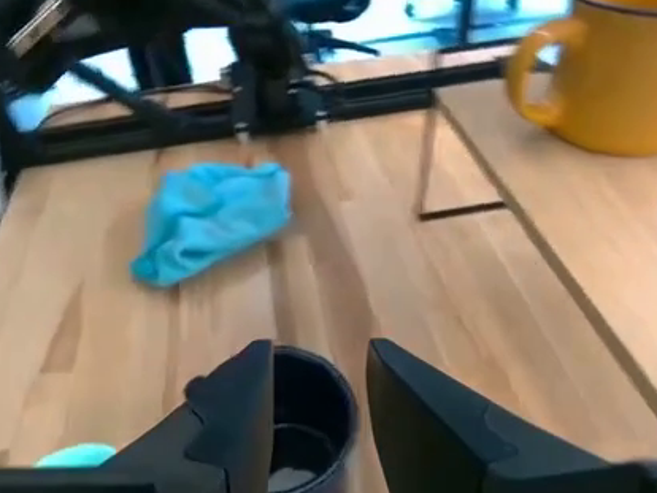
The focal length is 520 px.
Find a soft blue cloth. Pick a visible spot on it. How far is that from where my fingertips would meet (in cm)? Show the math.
Where the fingertips would meet: pixel (326, 359), depth ~ 10.9 cm
Soft blue cloth: pixel (213, 219), depth ~ 53.2 cm
Ahead = object depth - fingertip depth = 53.2 - 10.9 = 42.3 cm
Right of the fingertips ~ -7.6 cm
Down from the fingertips ~ -7.3 cm
Straight-line distance = sqrt(ahead**2 + right**2 + down**2) = sqrt(42.3**2 + (-7.6)**2 + (-7.3)**2) = 43.6 cm
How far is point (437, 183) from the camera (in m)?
0.589
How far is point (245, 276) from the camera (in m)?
0.514
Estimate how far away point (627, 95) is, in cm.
32.0
